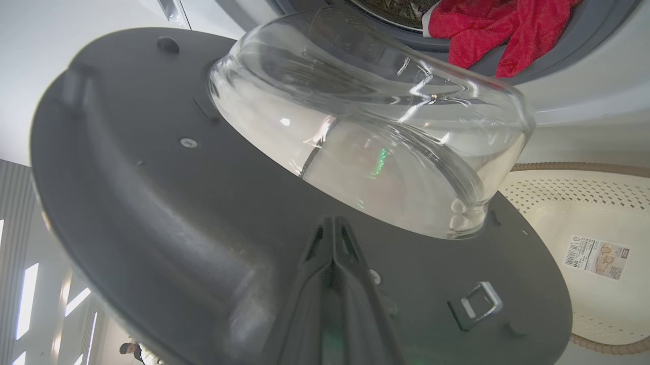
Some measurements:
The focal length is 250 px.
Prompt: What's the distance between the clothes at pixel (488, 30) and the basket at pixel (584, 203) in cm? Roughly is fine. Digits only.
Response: 34

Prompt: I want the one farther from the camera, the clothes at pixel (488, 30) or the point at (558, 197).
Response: point at (558, 197)

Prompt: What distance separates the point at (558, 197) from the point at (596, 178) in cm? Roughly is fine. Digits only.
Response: 10

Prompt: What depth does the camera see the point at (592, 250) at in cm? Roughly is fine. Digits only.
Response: 37

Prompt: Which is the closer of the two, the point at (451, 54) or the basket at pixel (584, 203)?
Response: point at (451, 54)

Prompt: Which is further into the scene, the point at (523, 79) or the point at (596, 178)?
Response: point at (596, 178)

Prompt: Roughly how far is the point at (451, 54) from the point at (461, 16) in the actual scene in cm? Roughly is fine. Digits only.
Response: 4

